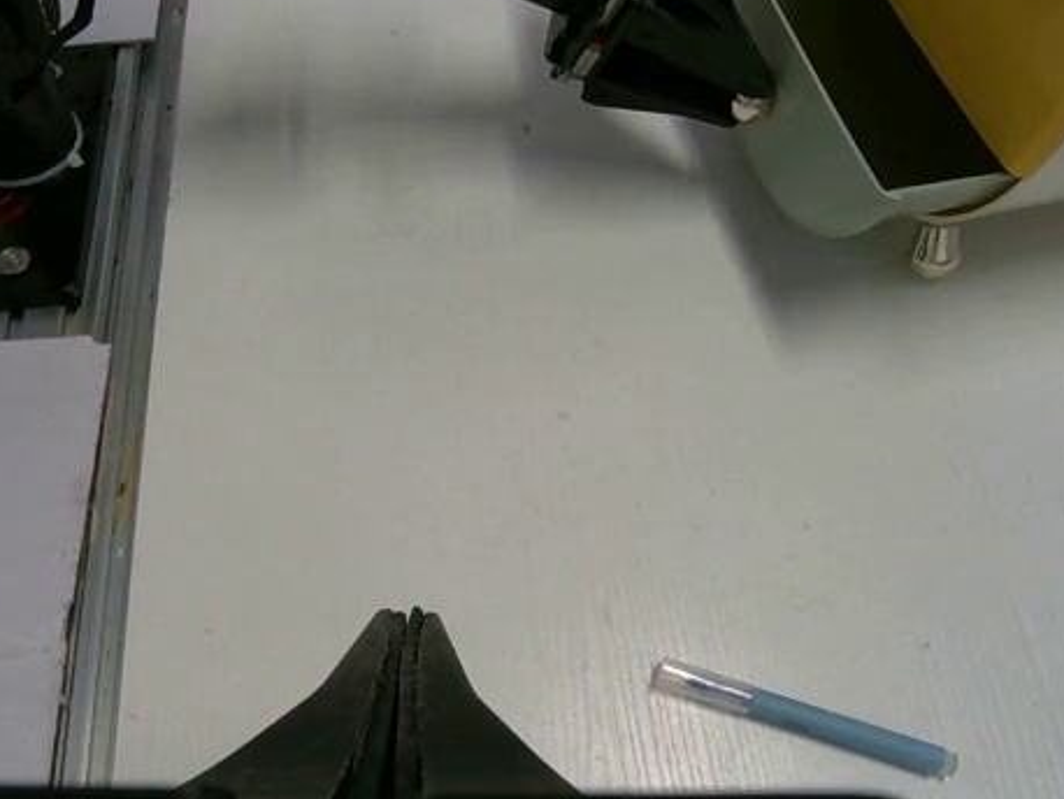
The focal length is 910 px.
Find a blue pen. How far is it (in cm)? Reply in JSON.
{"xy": [695, 684], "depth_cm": 37.4}
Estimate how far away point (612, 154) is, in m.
0.516
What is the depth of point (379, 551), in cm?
41.0
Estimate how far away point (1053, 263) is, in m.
0.469
